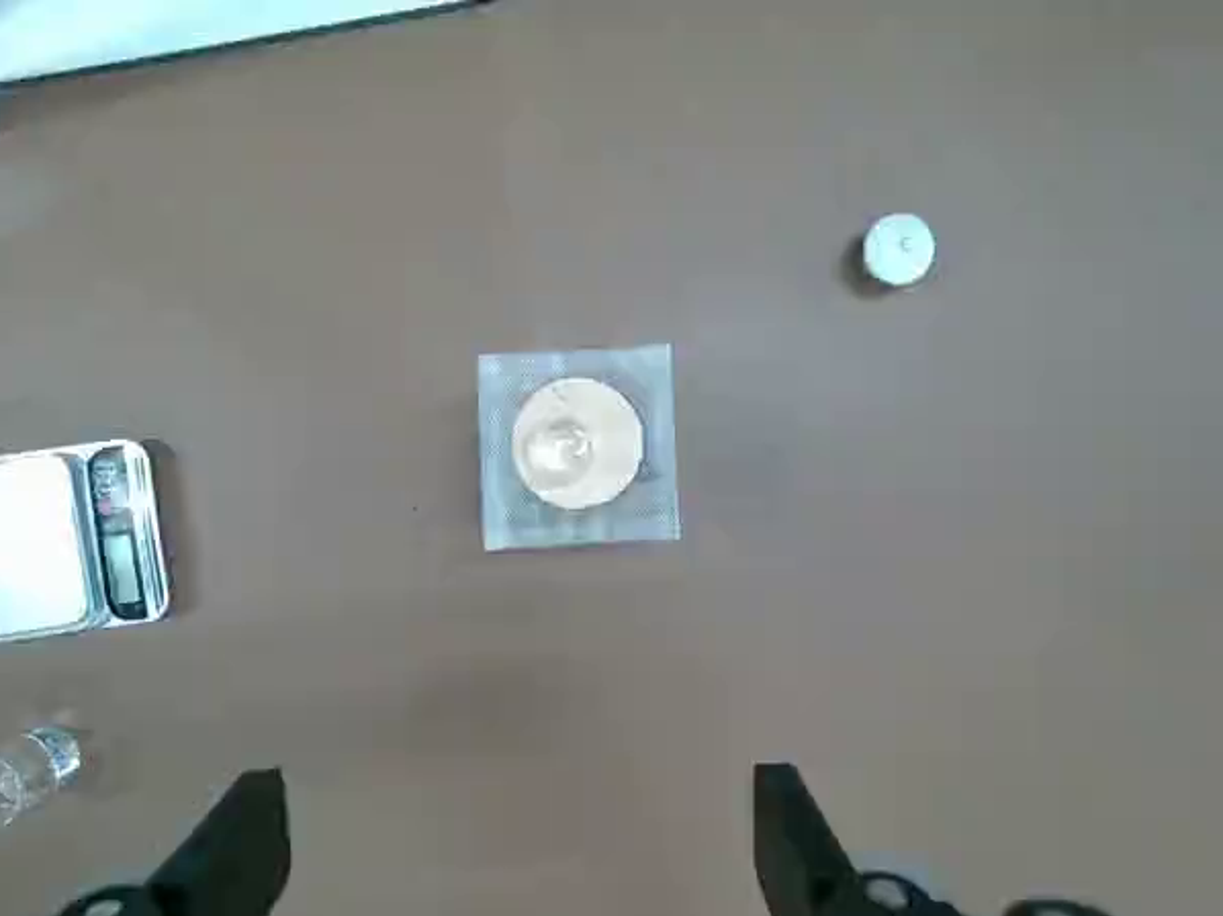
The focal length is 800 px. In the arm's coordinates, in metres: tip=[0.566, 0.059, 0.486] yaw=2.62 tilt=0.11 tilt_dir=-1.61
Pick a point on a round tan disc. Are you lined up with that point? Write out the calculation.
Round tan disc: pixel (579, 440)
Where the gripper would land: (594, 551)
Error right in the picture ≈ -0.005 m
Error up in the picture ≈ 0.083 m
Picture right, in the arm's axes = (cos(yaw), sin(yaw)) = (cos(2.62), sin(2.62)) = (-0.867, 0.498)
Picture up, in the arm's axes = (-sin(yaw), cos(yaw)) = (-0.498, -0.867)
Move = error right × picture right + error up × picture up = -0.005 × (-0.867, 0.498) + 0.083 × (-0.498, -0.867) = (-0.037, -0.074) m
Target = tip + move = (0.566, 0.059) + (-0.037, -0.074) = (0.529, -0.015) m
Distance to move = √((-0.037)² + (-0.074)²) = 0.083 m
Lined up (within 0.02 m)? 0.083 ≥ 0.02, so no
